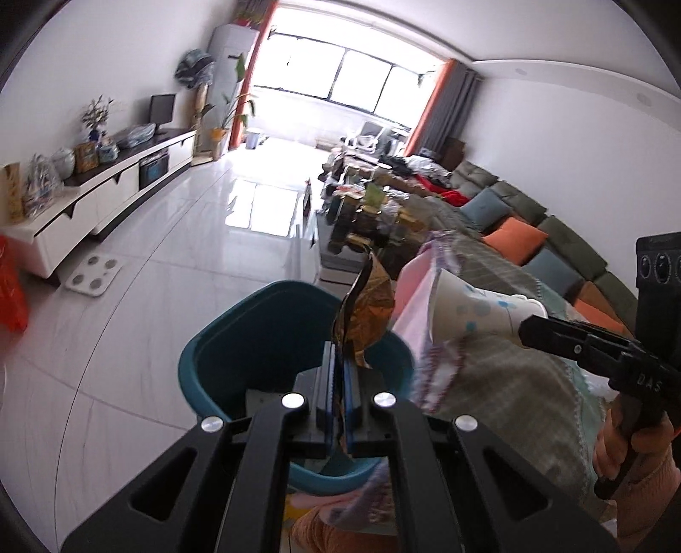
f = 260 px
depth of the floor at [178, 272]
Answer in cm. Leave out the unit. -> 113.2
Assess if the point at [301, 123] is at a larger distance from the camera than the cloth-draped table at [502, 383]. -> Yes.
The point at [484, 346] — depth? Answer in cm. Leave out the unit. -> 22.5
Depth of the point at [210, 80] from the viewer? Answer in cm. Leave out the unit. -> 186.3
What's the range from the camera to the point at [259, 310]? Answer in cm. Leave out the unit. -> 27.2
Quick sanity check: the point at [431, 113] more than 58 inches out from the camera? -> Yes.
